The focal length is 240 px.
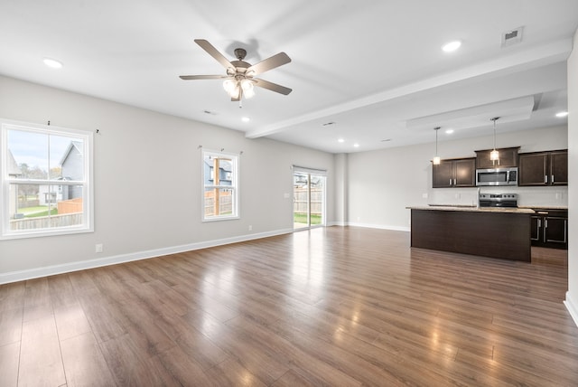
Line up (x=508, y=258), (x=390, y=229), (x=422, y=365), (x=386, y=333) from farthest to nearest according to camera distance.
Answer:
(x=390, y=229) > (x=508, y=258) > (x=386, y=333) > (x=422, y=365)

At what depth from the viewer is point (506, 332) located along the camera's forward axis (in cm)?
209

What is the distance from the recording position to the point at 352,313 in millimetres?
2414

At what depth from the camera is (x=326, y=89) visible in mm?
3664

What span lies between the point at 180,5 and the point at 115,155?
312 centimetres

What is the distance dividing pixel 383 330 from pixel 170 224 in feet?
14.2

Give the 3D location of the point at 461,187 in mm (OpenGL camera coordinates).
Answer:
(4886, 166, -6727)

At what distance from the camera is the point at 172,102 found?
4.21 metres

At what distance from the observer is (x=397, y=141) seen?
717cm

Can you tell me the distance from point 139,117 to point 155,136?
0.42 metres

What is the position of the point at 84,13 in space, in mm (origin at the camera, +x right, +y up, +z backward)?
(-1846, 1626, -2148)

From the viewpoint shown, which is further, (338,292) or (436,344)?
(338,292)

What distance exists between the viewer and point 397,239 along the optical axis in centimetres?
643

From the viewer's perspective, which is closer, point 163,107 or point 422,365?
point 422,365

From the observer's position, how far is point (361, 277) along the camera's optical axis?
11.4 ft

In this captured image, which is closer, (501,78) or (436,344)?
(436,344)

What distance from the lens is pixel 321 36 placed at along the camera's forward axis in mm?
2453

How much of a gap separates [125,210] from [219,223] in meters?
1.93

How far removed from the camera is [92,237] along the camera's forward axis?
12.9 ft

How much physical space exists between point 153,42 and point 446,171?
749cm

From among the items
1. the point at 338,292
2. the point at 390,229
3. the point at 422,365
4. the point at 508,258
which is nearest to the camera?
the point at 422,365

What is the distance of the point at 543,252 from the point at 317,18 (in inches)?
251

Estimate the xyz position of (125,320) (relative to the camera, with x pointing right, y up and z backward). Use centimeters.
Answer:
(-158, -122, -230)
